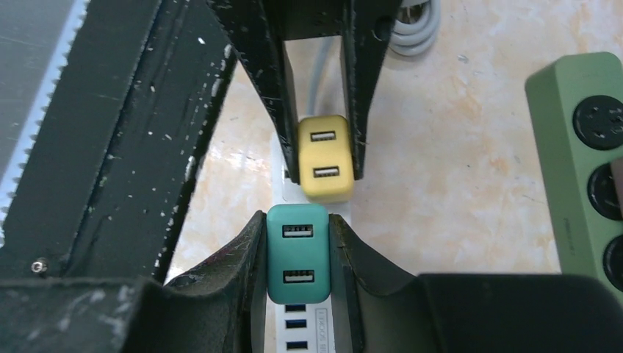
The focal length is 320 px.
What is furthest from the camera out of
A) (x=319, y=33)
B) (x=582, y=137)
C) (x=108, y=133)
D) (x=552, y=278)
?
(x=108, y=133)

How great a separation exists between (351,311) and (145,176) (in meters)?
0.203

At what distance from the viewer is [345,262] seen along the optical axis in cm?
9.1

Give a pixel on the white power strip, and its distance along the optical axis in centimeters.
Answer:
(300,337), 20.6 centimeters

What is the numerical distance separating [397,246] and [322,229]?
4.48 inches

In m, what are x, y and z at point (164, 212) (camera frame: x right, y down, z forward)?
(-0.105, 0.024, 0.226)

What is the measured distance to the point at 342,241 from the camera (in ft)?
0.356

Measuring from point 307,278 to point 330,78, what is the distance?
0.530 feet

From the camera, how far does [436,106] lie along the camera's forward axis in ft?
0.772

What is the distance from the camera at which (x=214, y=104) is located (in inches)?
9.32

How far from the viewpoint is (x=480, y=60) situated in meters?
0.239

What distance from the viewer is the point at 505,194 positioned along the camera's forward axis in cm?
22.6

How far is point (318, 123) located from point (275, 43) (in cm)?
4.5

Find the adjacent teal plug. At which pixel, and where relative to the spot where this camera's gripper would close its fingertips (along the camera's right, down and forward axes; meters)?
[297,276], offset (-0.002, 0.018, -0.023)

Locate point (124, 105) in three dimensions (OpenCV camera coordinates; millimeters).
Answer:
(-139, -54, 234)

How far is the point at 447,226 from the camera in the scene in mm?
224

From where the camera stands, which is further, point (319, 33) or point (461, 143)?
point (461, 143)

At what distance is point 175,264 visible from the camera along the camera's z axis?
0.223 m

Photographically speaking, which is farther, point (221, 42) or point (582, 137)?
point (221, 42)
